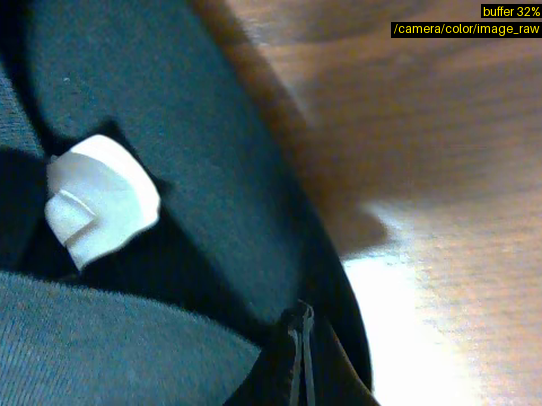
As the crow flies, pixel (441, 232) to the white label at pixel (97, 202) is 0.100 m.
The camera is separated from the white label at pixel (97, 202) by 0.102 m.
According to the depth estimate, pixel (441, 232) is 0.109 m from the camera.
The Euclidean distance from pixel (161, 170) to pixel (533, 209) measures 0.107 m.
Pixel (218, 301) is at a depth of 0.107 m.
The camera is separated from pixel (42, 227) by 0.099 m.
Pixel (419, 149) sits 0.101 m from the camera.
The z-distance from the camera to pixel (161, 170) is 0.103 m.
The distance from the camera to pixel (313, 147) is 0.108 m.
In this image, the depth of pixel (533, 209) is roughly 0.100 m.
